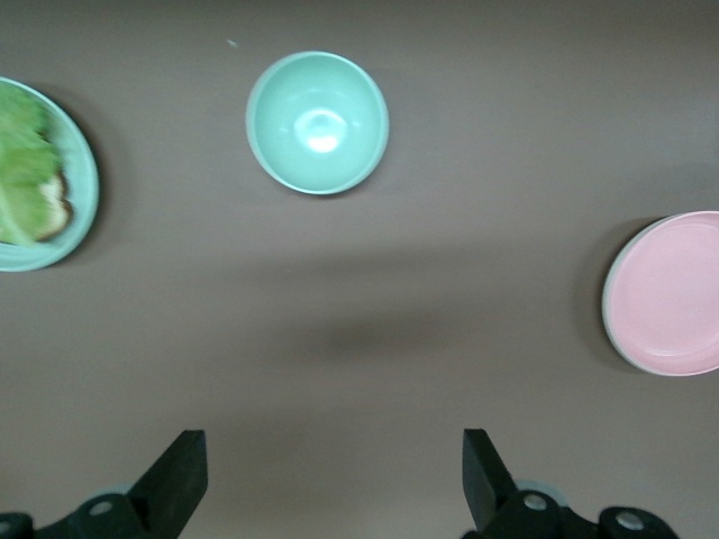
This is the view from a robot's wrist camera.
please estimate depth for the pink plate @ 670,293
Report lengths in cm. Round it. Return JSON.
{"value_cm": 52}
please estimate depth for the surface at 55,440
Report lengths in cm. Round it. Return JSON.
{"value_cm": 53}
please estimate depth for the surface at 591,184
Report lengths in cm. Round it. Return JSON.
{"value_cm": 50}
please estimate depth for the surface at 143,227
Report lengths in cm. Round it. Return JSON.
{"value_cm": 49}
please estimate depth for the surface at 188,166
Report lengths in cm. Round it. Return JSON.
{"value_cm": 48}
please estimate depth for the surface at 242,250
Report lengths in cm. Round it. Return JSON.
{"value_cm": 50}
